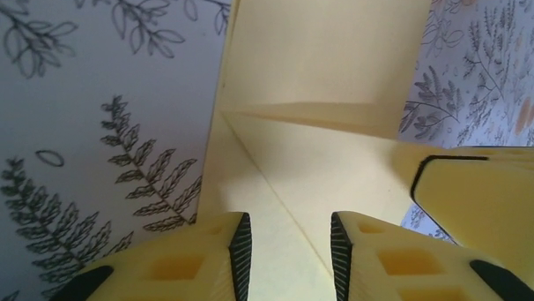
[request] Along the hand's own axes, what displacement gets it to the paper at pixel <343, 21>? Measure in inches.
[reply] right by 0.7 in; up by 1.8 in; forward by 1.7 in
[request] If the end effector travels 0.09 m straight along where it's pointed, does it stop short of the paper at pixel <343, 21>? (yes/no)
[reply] no
